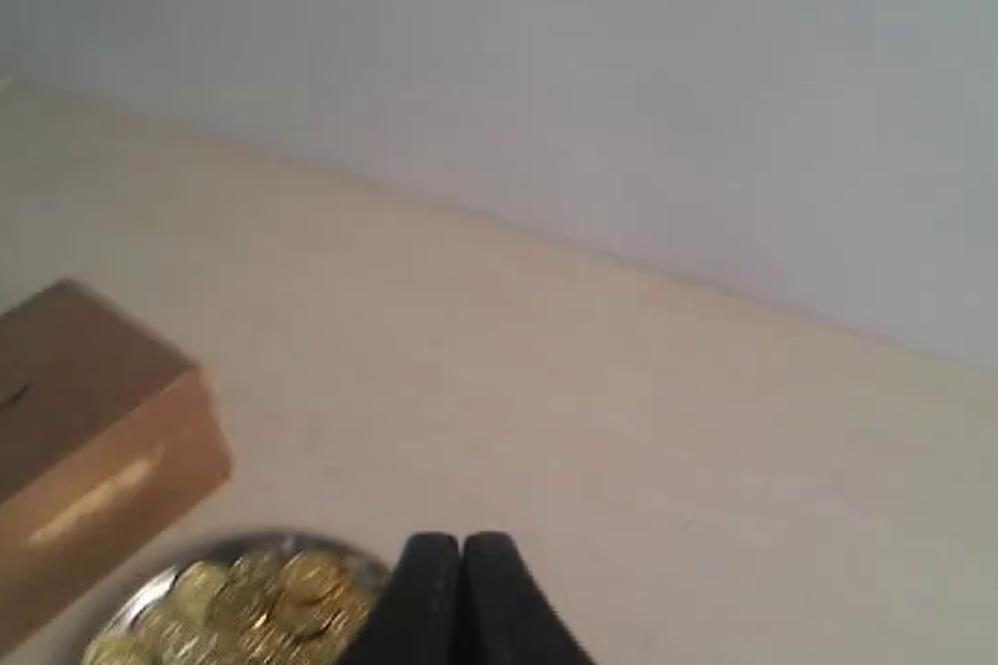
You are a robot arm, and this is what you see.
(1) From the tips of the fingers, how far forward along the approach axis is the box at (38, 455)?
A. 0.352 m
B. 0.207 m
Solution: A. 0.352 m
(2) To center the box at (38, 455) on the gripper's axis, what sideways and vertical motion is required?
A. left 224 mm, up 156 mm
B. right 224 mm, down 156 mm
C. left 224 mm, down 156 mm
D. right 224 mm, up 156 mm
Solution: C. left 224 mm, down 156 mm
